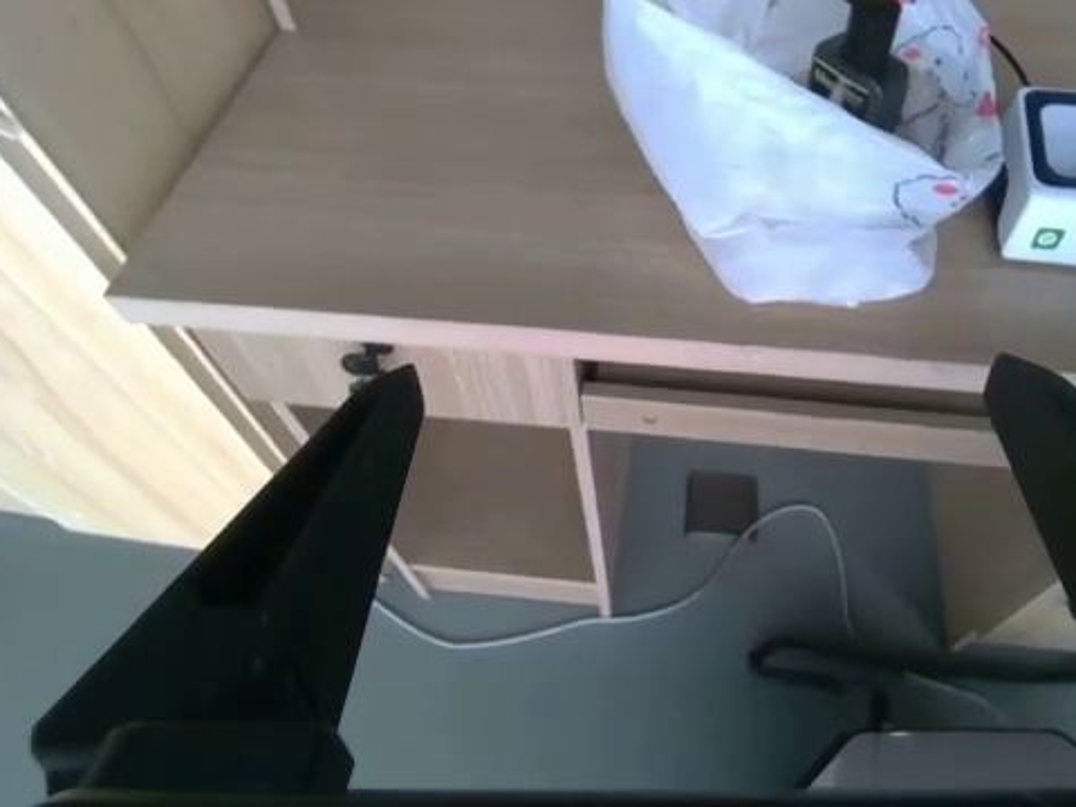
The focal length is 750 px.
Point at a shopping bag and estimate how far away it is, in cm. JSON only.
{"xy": [778, 155], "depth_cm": 41.2}
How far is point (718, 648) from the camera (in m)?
1.071
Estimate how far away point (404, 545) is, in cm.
103.8
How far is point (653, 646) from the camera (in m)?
1.074
